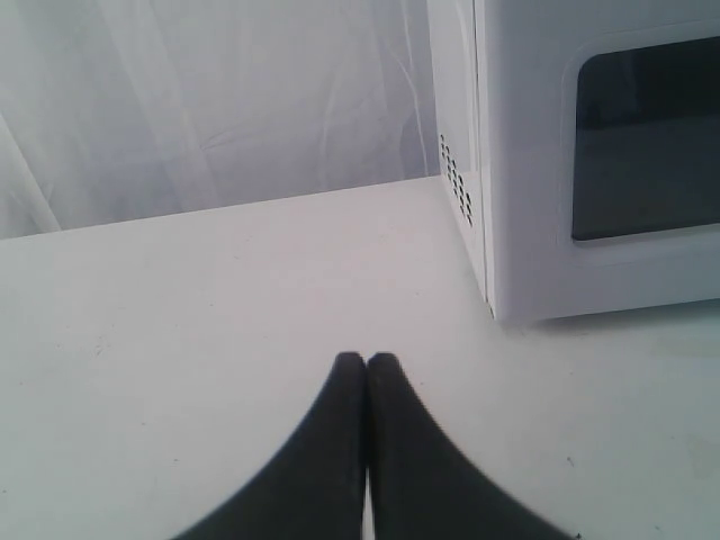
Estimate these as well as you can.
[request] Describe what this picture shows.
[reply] A grey appliance-like box with a dark panel stands at the right of a mostly empty white surface, with a pale, sheer-looking backdrop behind it and the dark tips of a gripper at the bottom.
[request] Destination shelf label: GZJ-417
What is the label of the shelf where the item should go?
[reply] The item should go to the shelf labelled GZJ-417.
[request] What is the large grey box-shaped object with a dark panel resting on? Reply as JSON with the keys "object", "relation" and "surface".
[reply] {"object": "large grey box-shaped object with a dark panel", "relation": "on", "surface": "white surface"}
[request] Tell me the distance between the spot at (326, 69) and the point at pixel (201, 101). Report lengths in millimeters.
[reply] Around 146mm
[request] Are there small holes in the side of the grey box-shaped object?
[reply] Yes, there are.
